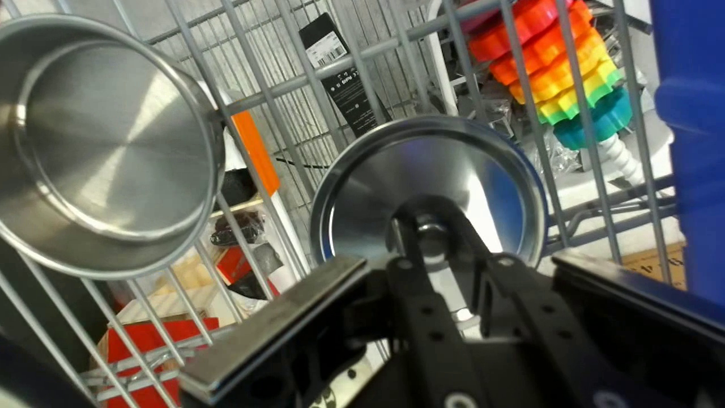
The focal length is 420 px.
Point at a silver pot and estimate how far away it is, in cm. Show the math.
Position in the image: (107, 147)
Edges: (112, 27), (112, 279)
Apparent size = 279 - 27 = 252 px
True size ≈ 9.8 cm
Depth = focal length * true size / apparent size = 420 * 9.8 / 252 = 16.3 cm
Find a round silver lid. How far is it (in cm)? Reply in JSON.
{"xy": [367, 187], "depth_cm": 18.6}
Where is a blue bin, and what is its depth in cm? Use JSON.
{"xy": [696, 170], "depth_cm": 19.4}
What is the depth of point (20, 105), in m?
0.17
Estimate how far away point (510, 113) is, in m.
0.60
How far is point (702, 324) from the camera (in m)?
0.10
